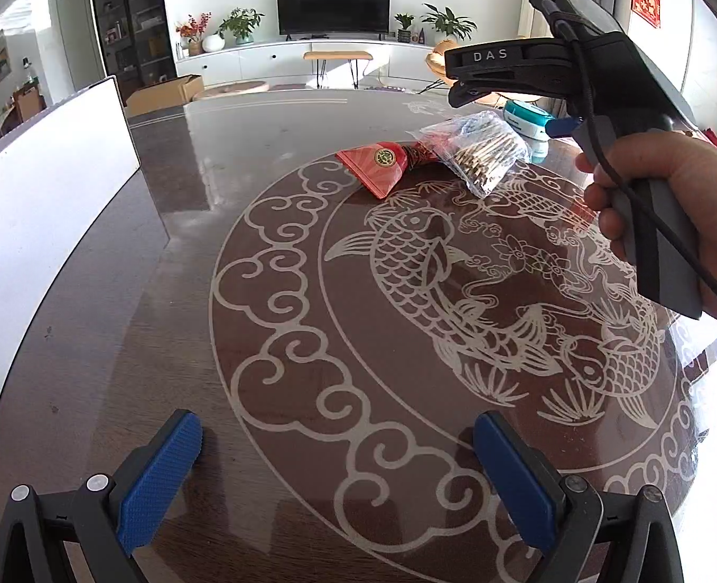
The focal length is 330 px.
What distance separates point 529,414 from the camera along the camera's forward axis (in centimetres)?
13.1

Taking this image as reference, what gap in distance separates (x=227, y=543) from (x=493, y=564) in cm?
10.4

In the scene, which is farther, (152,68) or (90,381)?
(152,68)

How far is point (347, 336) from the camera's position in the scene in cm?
15.6

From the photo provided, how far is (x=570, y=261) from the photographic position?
20.7 centimetres

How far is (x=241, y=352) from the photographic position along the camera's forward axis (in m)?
0.14

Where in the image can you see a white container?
(20, 201)

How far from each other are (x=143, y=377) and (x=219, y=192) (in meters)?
0.16

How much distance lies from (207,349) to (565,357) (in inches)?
7.43

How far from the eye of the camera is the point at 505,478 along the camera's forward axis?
0.280 ft

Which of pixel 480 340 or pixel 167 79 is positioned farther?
pixel 167 79

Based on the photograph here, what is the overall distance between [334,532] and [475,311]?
12.8 centimetres

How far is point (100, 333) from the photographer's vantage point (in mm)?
145

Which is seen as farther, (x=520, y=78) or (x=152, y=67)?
(x=152, y=67)

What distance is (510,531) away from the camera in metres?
0.10

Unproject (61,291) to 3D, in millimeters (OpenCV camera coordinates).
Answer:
(-211, -6, 162)

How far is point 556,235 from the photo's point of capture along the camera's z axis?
0.23 m

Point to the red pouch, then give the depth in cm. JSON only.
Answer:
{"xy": [382, 167], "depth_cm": 23.0}

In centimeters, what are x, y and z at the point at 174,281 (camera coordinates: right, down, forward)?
(-10.9, -0.8, 17.3)

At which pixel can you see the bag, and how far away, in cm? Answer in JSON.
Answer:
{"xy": [480, 157], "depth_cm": 24.4}
